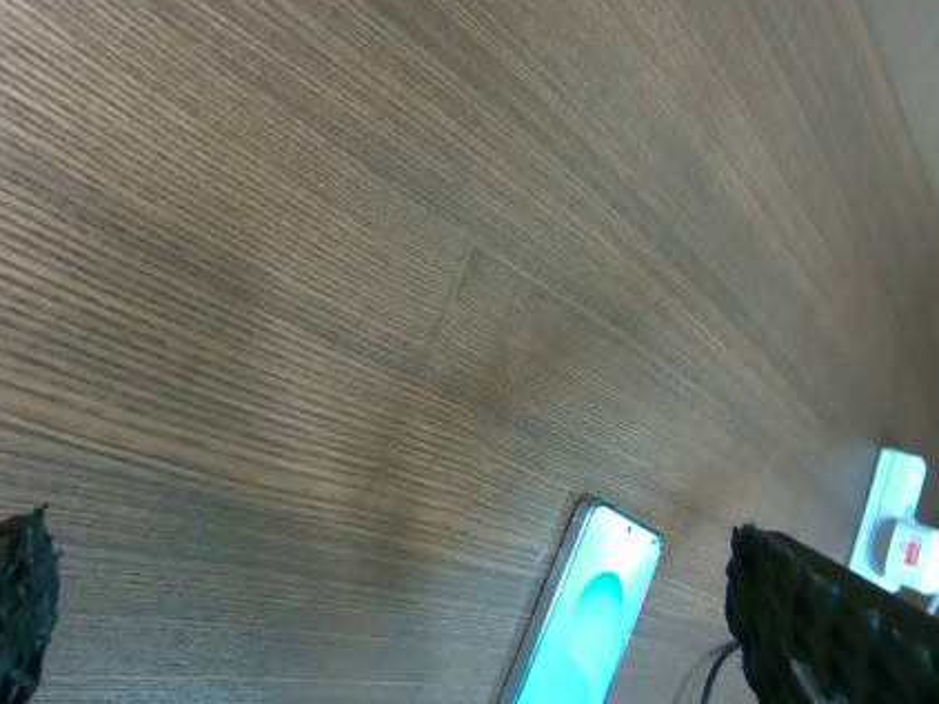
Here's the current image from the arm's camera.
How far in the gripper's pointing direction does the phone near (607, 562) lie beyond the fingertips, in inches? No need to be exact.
6 in

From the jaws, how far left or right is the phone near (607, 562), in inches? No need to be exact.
right by 3 in

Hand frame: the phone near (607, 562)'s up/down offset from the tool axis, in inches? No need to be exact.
down by 7 in

